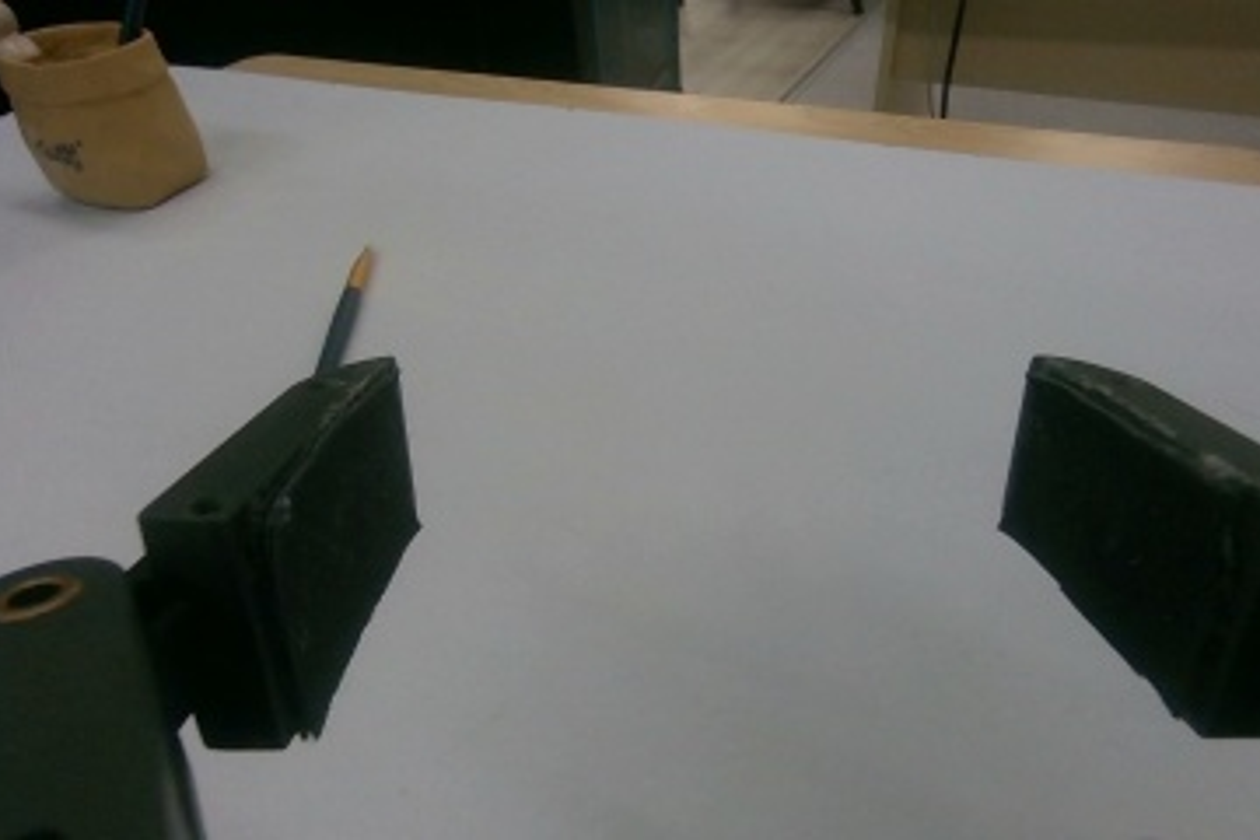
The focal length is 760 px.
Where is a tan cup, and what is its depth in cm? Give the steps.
Pixel: (103, 120)
Endpoints: (31, 147), (170, 81)
Size in pixels = √((170 - 31)² + (147 - 81)²) = 154 px
Real size ≈ 7.8 cm
Depth = focal length × real size / size in pixels = 760 × 7.8 / 154 = 38.5 cm
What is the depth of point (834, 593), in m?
0.205
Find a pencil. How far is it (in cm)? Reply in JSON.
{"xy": [344, 309], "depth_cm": 31.3}
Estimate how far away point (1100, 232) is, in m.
0.333
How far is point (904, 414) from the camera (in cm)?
25.5
